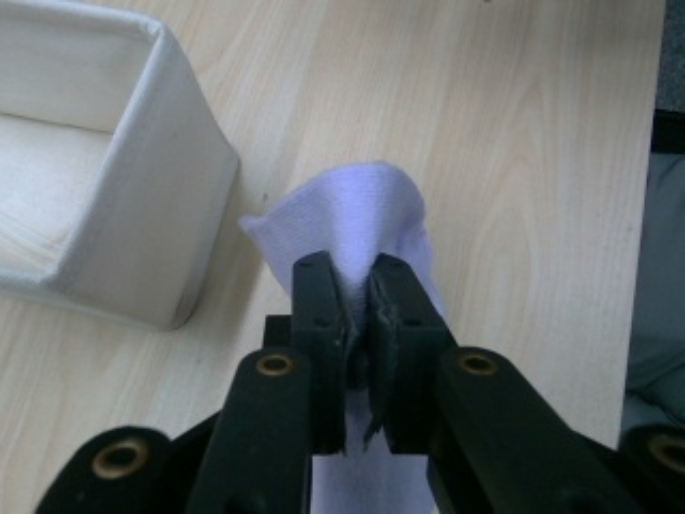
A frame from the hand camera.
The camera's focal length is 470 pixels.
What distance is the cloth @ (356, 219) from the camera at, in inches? About 4.3 in.
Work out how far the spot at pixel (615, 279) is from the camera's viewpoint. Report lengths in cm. Maybe 23.5 cm.
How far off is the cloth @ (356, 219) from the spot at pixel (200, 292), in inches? 5.8 in
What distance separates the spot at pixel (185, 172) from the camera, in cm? Maybe 19.2 cm.
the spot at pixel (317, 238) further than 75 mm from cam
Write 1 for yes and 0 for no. 1
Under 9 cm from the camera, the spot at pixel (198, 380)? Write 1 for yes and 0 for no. 0
